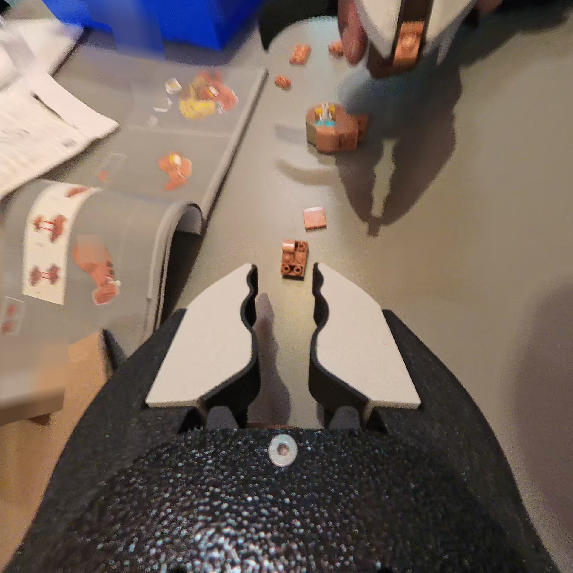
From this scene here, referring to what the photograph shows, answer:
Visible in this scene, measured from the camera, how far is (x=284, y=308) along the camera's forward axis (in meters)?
0.164

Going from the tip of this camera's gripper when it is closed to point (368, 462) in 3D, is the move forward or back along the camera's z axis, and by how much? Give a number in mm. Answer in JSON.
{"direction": "back", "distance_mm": 95}

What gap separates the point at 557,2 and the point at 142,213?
0.422 metres

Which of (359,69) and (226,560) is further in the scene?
(359,69)

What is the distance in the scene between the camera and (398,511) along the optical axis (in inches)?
1.63

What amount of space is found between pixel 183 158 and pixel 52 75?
255mm

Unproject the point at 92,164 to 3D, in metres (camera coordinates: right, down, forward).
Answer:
(-0.187, -0.117, 0.231)

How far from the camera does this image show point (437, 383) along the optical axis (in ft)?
0.218

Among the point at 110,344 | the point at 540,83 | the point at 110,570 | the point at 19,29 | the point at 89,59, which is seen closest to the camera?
the point at 110,570

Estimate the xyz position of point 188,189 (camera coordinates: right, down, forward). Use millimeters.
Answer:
(-83, -82, 204)

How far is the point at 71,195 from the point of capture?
172mm

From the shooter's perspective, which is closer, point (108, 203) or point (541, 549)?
point (541, 549)

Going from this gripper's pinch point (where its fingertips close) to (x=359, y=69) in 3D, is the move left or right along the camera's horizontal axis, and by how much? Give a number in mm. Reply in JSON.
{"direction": "right", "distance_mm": 71}

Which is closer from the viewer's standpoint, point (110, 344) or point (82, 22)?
point (110, 344)

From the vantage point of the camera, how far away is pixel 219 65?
262 millimetres

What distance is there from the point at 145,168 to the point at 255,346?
22.5 centimetres

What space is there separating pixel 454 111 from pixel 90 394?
34.6 centimetres

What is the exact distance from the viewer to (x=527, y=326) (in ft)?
0.466

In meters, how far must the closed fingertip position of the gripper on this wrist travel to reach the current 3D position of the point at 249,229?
0.064

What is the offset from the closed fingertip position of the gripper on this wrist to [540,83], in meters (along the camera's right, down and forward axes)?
(0.211, -0.158, 0.057)

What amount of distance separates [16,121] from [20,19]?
26.0 centimetres

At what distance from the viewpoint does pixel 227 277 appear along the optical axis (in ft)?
0.365

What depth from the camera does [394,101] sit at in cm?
21.3

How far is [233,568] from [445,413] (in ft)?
0.176

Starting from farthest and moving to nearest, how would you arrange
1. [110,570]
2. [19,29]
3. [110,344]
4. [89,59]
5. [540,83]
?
[19,29] > [89,59] > [540,83] > [110,344] > [110,570]

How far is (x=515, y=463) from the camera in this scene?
0.122 metres

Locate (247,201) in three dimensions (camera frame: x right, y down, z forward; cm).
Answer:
(-3.2, -7.0, 19.8)
